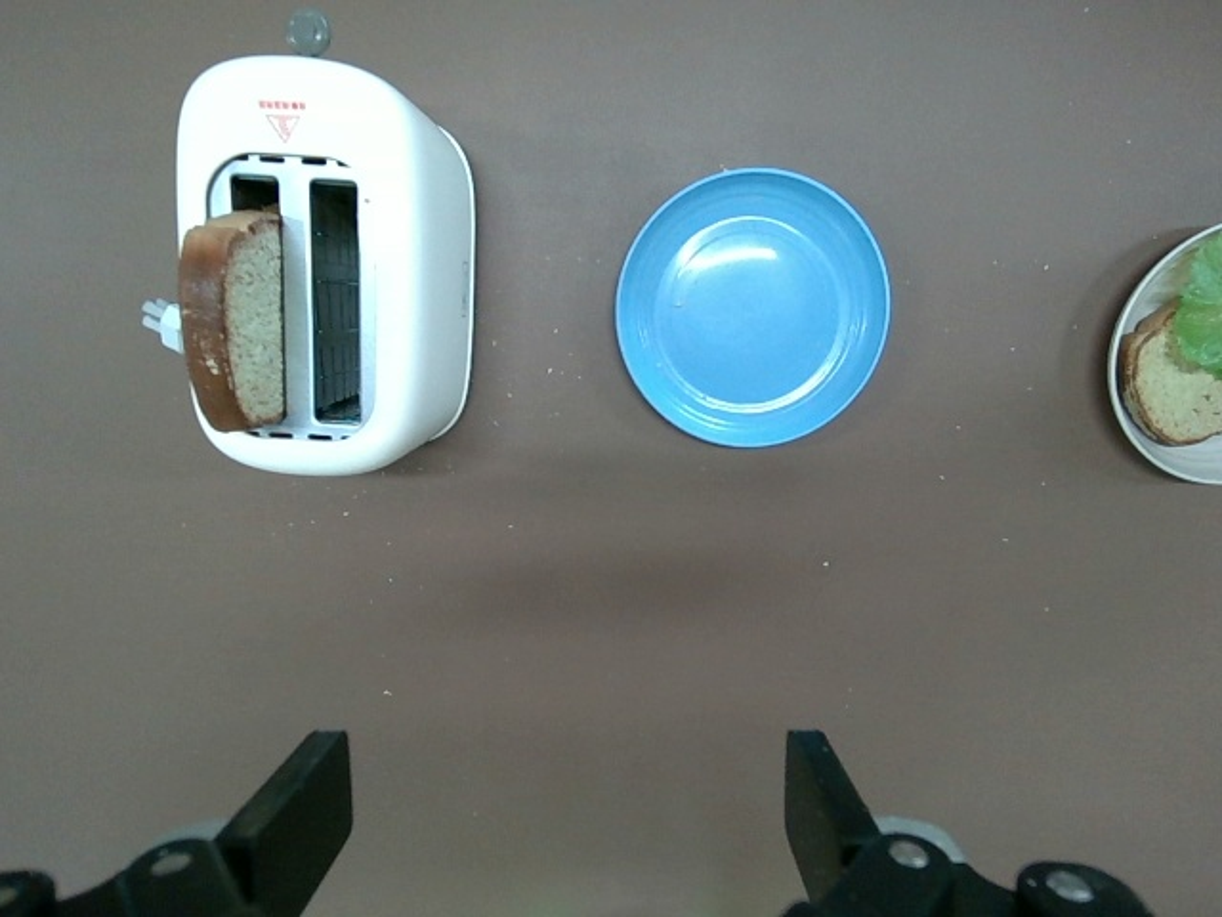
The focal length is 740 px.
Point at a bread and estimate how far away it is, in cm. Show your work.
Pixel: (231, 295)
Edges: (229, 215), (234, 431)
Size in the image = √((234 − 229)² + (431 − 215)²) = 216 px
True size ≈ 10.2 cm
Distance from the camera = focal length × true size / size in the image = 740 × 10.2 / 216 = 34.9 cm
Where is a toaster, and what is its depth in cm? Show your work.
Pixel: (308, 138)
Edges: (325, 62), (325, 474)
Size in the image = 474 − 62 = 412 px
True size ≈ 21.5 cm
Distance from the camera = focal length × true size / size in the image = 740 × 21.5 / 412 = 38.6 cm
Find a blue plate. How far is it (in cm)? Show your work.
Pixel: (753, 300)
Edges: (753, 169), (753, 446)
Size in the image = 446 − 169 = 277 px
True size ≈ 19.6 cm
Distance from the camera = focal length × true size / size in the image = 740 × 19.6 / 277 = 52.4 cm
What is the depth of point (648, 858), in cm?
65.5
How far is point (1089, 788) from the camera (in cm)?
64.4
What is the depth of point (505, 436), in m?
0.574
